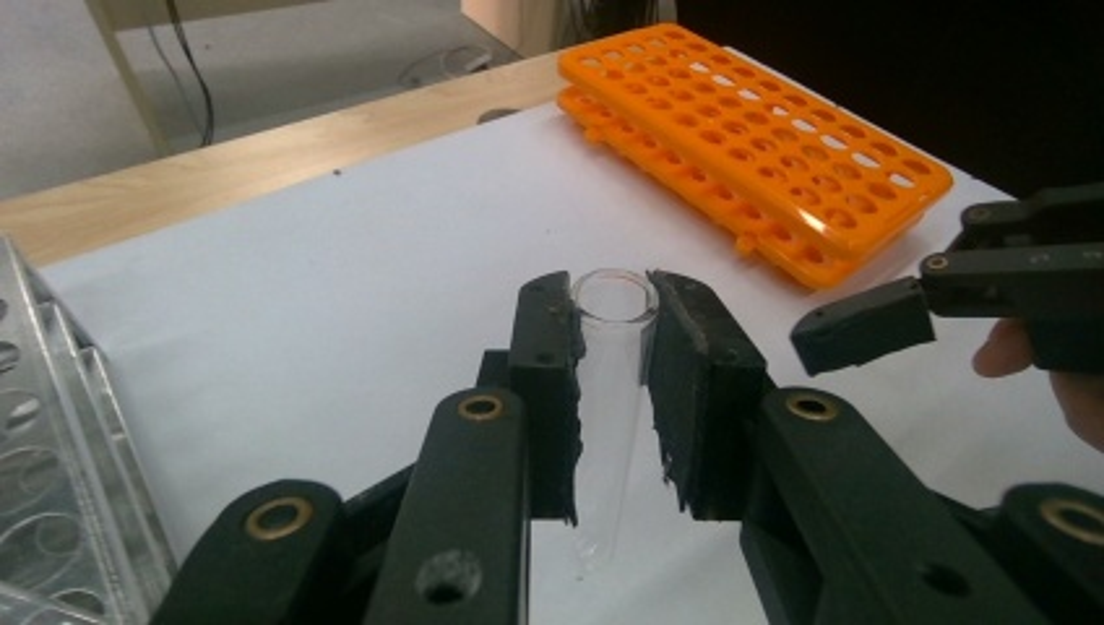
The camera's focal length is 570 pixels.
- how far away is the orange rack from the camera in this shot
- About 320 millimetres
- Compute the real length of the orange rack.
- About 243 millimetres
